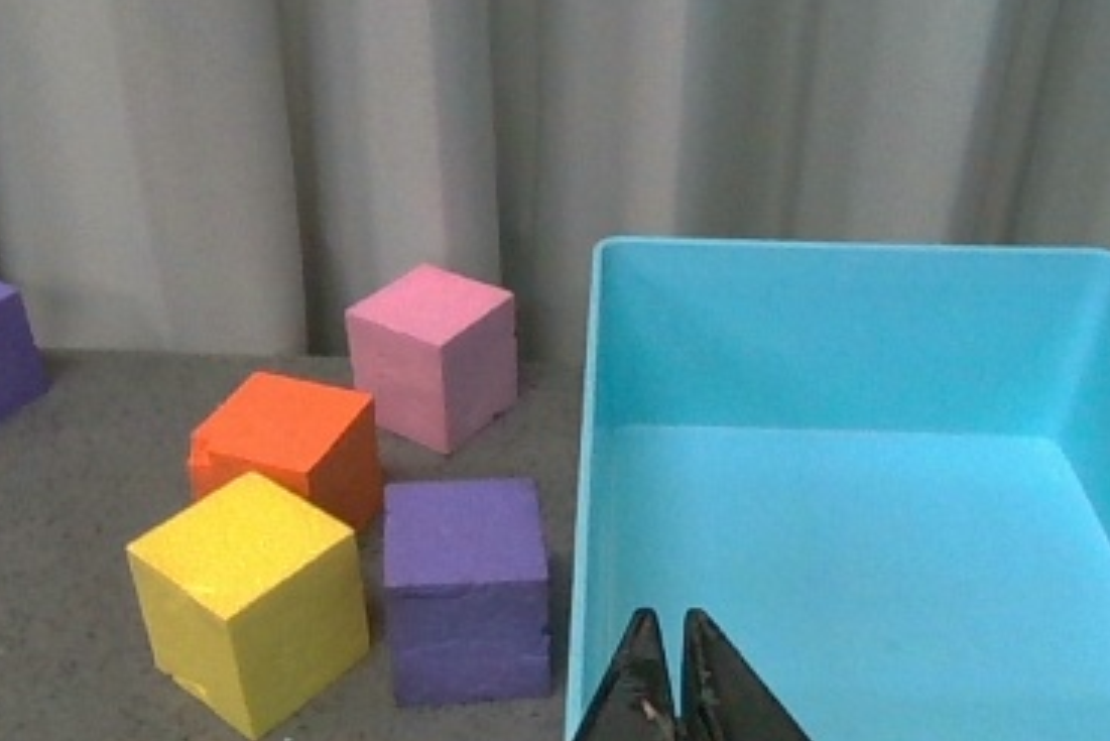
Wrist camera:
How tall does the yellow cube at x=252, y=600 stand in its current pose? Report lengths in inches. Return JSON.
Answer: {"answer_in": 2.7}
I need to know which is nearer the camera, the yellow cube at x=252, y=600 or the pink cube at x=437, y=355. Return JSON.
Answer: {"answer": "yellow cube"}
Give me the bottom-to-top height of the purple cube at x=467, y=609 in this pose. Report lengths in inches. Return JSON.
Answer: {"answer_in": 2.5}
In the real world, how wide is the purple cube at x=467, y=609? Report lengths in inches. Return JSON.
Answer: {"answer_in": 2.2}
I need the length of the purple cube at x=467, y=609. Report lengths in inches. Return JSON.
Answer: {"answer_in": 3.2}
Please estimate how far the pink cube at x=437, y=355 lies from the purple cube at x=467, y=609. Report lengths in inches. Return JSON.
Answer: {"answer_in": 6.8}
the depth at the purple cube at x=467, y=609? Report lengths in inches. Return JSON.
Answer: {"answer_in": 16.8}
